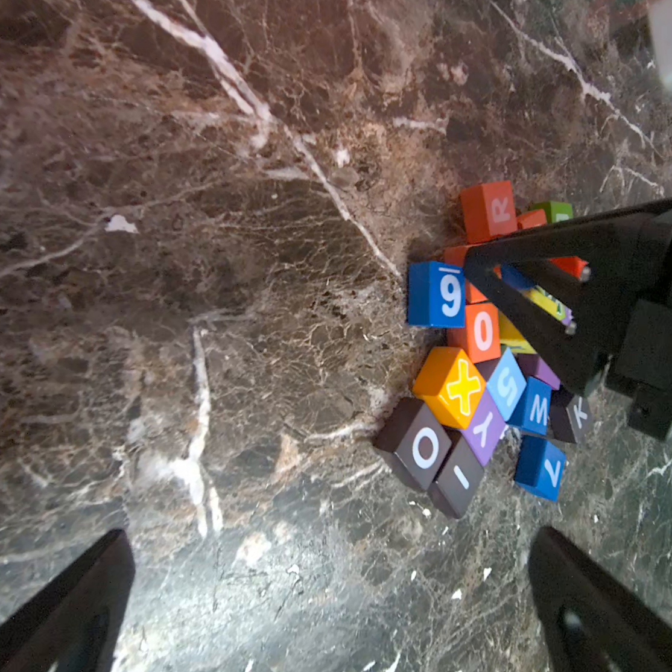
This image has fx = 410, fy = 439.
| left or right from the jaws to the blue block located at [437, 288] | right |
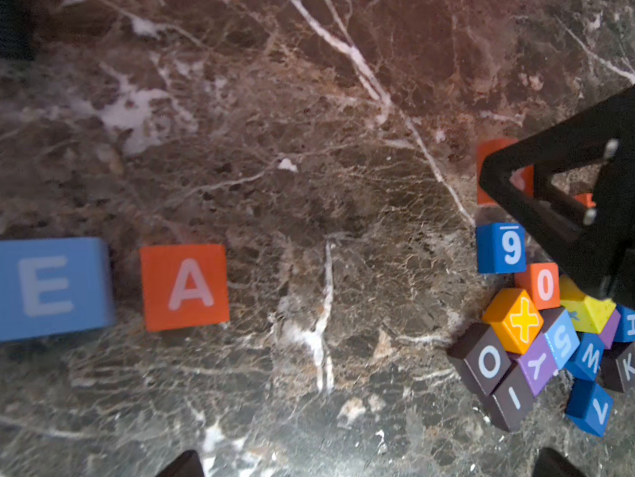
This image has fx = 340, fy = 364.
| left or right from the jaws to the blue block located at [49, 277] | left |
